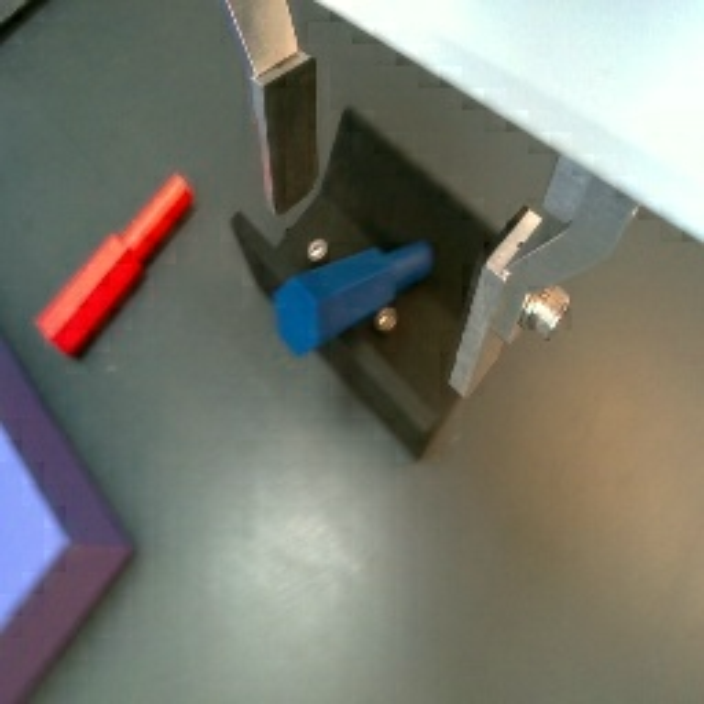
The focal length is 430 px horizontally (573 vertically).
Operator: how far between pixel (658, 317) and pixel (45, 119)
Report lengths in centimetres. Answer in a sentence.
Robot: My estimate is 40.6 cm.
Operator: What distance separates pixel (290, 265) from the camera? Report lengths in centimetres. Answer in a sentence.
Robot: It's 20.0 cm away.
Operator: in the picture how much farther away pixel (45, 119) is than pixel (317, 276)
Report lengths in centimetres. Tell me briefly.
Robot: Something like 14.3 cm.
